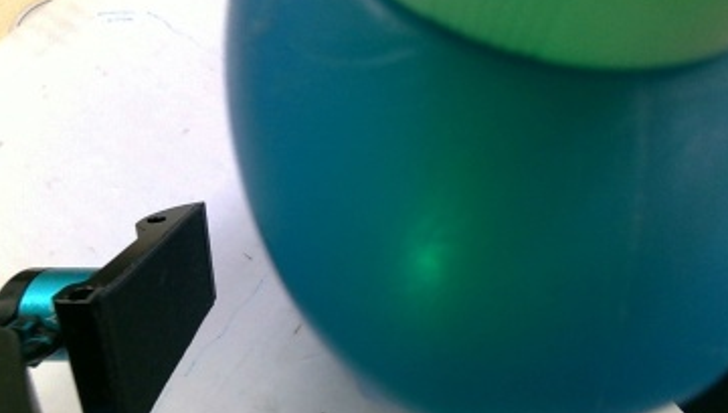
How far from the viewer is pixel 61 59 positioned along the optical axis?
23.4 cm

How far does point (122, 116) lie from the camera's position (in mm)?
222

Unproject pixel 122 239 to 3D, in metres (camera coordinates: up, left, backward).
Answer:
(-0.015, 0.110, -0.198)

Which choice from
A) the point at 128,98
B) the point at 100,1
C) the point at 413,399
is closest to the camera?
the point at 413,399

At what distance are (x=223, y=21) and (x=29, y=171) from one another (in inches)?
4.94

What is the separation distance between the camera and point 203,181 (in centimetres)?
20.9

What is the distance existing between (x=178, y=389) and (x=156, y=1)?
0.21m

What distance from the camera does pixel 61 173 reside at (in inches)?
8.24

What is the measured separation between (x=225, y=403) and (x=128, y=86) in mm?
167

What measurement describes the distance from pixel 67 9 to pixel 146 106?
0.09 m

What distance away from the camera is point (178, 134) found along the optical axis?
0.22 metres

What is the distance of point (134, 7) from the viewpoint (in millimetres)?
249

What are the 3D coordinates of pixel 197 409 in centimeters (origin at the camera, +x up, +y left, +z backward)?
(-8.1, 6.7, -17.2)

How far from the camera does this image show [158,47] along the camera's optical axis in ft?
0.78

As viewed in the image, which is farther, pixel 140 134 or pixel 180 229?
pixel 140 134

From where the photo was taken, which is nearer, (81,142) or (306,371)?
(306,371)

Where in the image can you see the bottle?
(518, 235)

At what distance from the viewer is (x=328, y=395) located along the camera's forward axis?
0.576 feet
